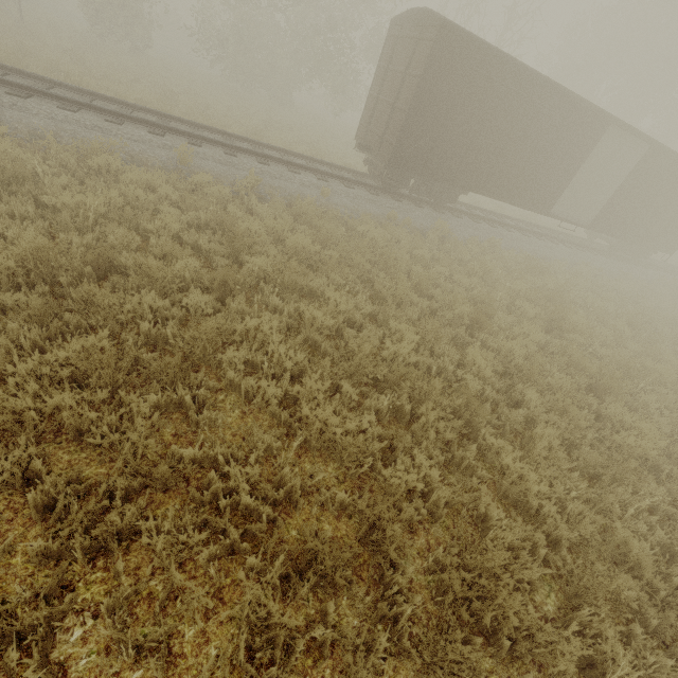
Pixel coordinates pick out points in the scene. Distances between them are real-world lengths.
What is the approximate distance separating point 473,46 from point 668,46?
95.3 ft

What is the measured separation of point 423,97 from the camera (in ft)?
32.7

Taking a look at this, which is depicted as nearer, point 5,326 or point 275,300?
point 5,326

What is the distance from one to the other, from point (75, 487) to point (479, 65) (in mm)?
13114

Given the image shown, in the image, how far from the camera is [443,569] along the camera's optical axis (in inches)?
136

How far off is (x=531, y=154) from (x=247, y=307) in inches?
488

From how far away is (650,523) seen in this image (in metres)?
4.82

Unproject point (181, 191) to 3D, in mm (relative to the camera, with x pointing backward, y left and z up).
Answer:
(-7984, 3705, 3481)

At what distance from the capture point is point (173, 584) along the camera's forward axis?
8.41 feet

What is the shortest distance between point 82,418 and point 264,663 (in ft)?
8.56

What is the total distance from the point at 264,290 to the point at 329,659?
16.6ft

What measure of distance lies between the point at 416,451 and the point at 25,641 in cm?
354

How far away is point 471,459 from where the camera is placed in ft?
14.6

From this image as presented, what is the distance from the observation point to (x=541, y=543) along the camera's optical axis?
12.4 feet

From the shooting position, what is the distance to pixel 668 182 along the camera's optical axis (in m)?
15.0

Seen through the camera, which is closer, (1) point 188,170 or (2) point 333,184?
(1) point 188,170

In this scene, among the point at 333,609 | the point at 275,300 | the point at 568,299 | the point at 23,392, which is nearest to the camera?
the point at 333,609

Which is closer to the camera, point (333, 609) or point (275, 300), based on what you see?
point (333, 609)

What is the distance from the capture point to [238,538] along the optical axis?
289cm

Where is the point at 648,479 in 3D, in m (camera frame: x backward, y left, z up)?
(-5.34, -4.88, -2.21)

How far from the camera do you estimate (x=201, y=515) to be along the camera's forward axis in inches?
124

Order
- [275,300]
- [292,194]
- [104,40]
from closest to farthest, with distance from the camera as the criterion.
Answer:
[275,300] < [292,194] < [104,40]

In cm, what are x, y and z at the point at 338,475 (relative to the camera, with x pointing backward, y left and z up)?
(-397, 1, -160)
